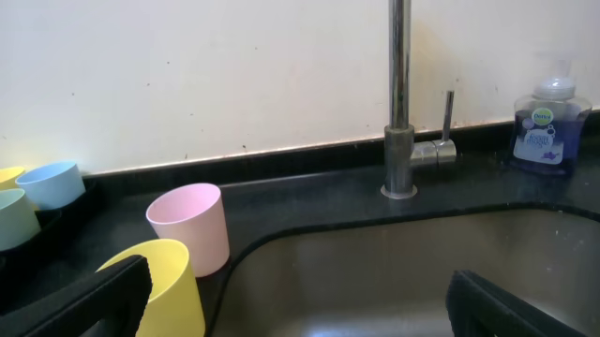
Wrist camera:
Given the gripper's current pointing direction, how far ahead of the fingertips is the faucet? I need it in cm. Number only. -> 29.1
Given the gripper's current pointing direction, how far ahead of the fingertips is the yellow cup at (173, 316)? I need it in cm. Number only. -> 7.5
lateral offset of the faucet from the gripper fingers? I need it in cm. Number only. Use signs: + is right. -> 13.7
What's the planar correction from the current tool axis to the yellow cup at (173, 316)? I need it in cm. Number only. Positive means right and up. -> [-9.3, -12.4]
